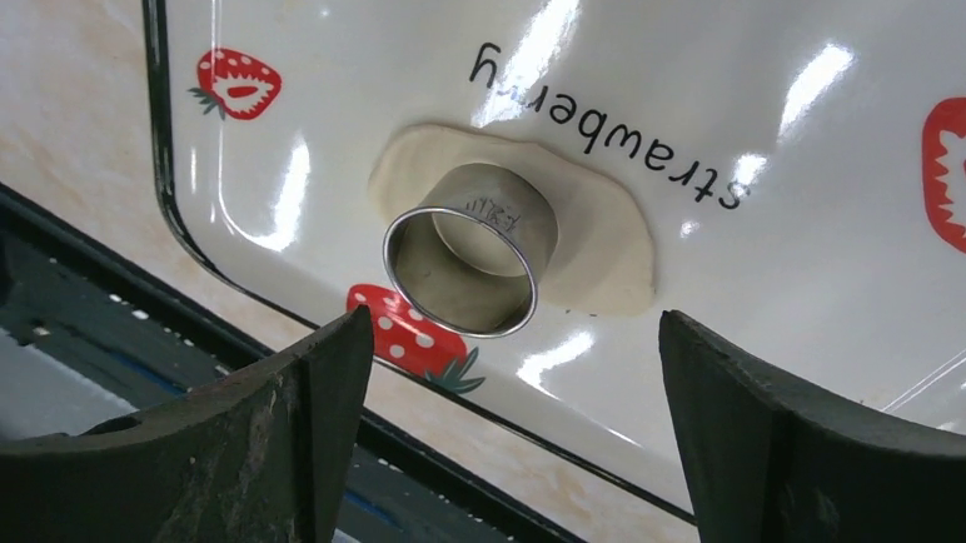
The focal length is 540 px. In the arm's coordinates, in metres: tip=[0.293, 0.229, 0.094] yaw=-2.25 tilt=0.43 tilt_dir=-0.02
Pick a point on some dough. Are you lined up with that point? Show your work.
Dough: pixel (610, 257)
Going straight down, the gripper lands at: (570, 207)
Gap right in the image ≈ 0.016 m
Gap up in the image ≈ -0.020 m
Image right, in the arm's axes = (cos(yaw), sin(yaw)) = (cos(-2.25), sin(-2.25)) = (-0.628, -0.778)
Image up, in the arm's axes = (-sin(yaw), cos(yaw)) = (0.778, -0.628)
Move = gap right * image right + gap up * image up = 0.016 * (-0.628, -0.778) + (-0.020) * (0.778, -0.628) = (-0.026, 0.000) m
Goal = tip + move = (0.293, 0.229) + (-0.026, 0.000) = (0.267, 0.229) m
Length of the move = sqrt((-0.026)^2 + 0.000^2) = 0.026 m
Lined up (within 0.02 m)? 0.026 >= 0.02, so no
